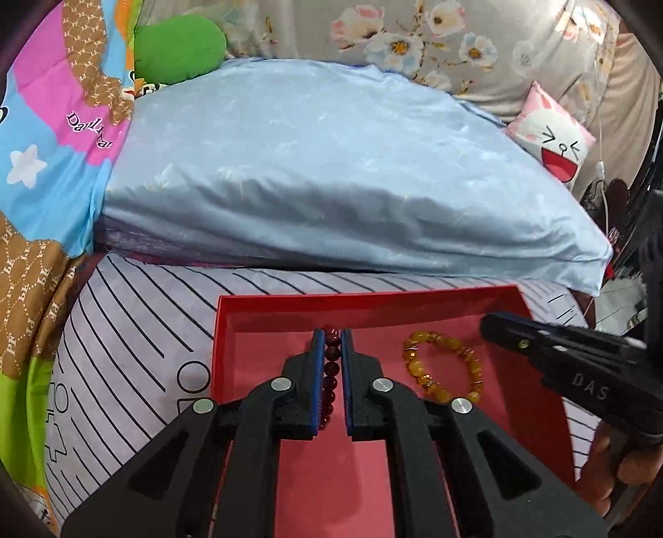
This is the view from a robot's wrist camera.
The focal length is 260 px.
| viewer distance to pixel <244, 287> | 20 centimeters |
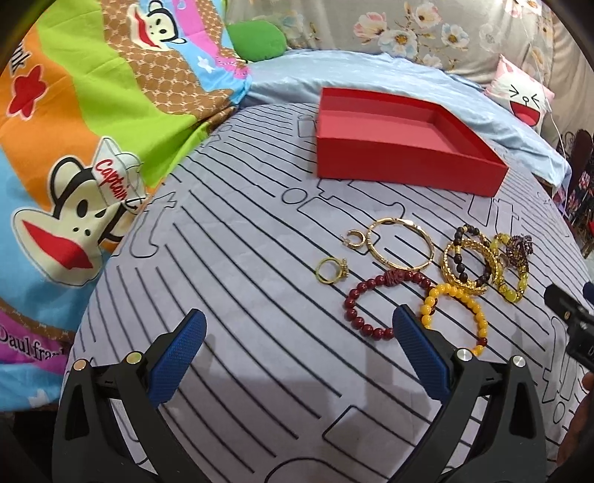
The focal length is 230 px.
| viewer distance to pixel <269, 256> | 18 centimeters |
